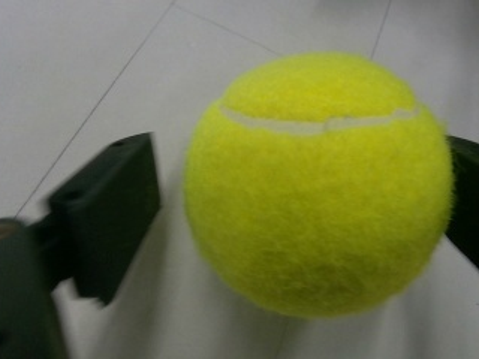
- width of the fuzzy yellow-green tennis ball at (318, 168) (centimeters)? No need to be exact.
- 5 cm.
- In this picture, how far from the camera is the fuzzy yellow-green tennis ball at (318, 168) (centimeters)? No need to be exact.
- 6 cm.
